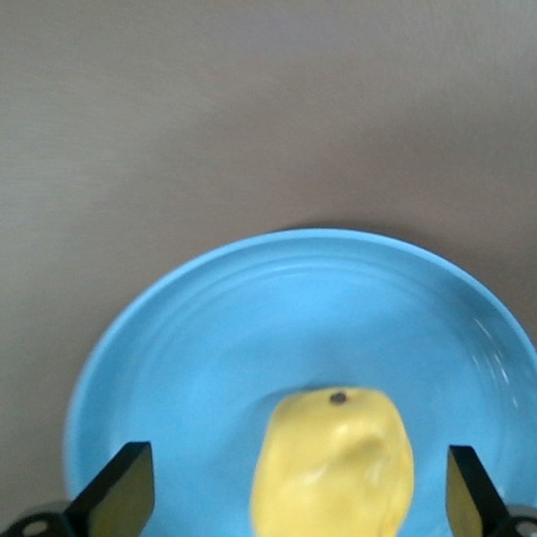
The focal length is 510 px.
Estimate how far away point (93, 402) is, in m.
0.20
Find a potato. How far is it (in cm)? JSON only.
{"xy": [331, 482], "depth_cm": 17.9}
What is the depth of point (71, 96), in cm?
19.1
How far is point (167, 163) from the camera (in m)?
0.20
